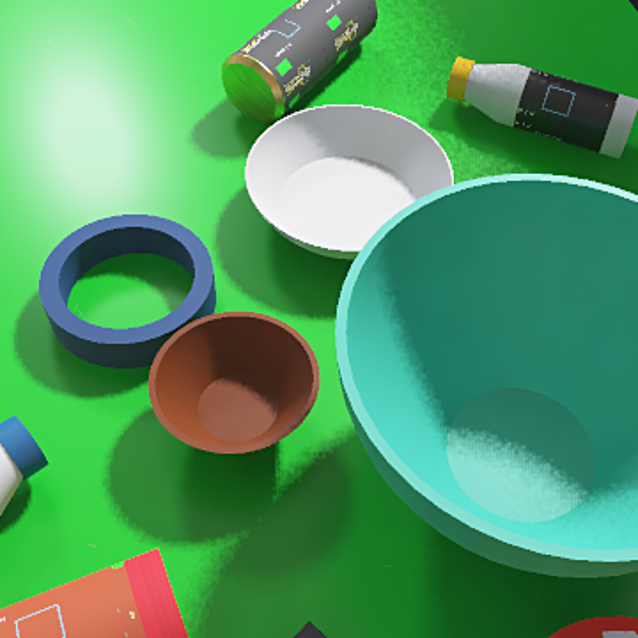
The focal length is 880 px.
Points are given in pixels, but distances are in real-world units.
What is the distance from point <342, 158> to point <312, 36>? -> 9.1 cm.
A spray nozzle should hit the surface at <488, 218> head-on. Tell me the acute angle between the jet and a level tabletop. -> 14°.
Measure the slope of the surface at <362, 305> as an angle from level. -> 78°.
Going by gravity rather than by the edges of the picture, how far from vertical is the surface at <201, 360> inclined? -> 36°.
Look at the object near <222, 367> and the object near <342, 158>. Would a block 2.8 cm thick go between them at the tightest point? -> Yes.
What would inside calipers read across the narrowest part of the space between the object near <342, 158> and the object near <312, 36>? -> 1.9 cm.
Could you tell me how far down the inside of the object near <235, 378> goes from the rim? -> 2.8 cm.
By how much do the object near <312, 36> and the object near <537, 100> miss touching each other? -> 7.6 cm.
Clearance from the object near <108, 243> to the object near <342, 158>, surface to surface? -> 3.9 cm.
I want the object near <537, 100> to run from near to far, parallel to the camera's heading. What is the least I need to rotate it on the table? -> 69°.
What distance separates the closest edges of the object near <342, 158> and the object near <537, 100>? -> 5.9 cm.
